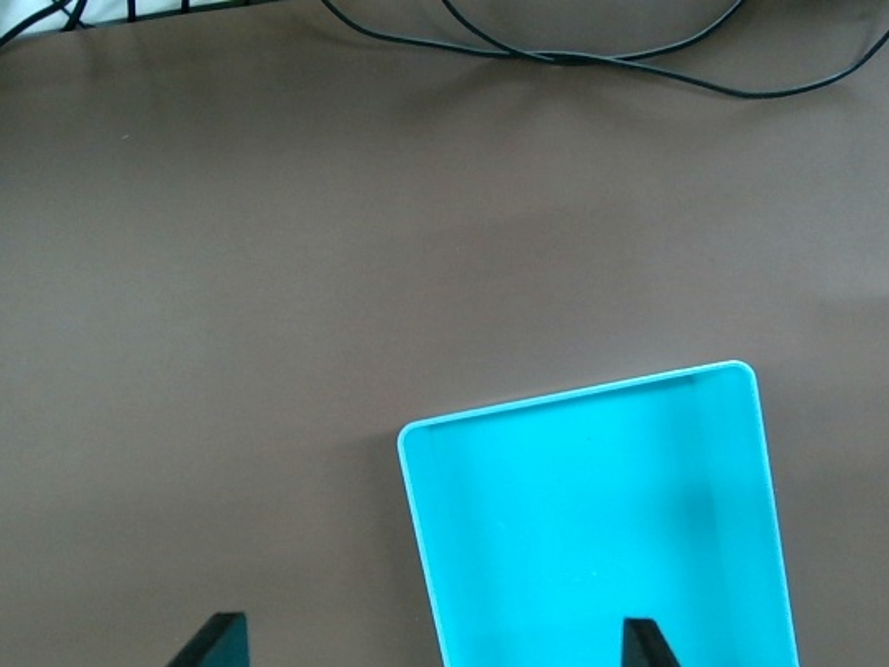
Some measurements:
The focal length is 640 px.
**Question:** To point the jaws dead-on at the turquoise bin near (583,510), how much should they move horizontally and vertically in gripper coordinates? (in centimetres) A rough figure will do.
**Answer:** Aligning the claw with the turquoise bin near (583,510) in the gripper's own frame takes 10 cm to the right and 7 cm down.

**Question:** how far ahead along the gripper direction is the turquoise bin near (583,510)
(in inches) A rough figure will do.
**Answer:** The turquoise bin near (583,510): 14 in.

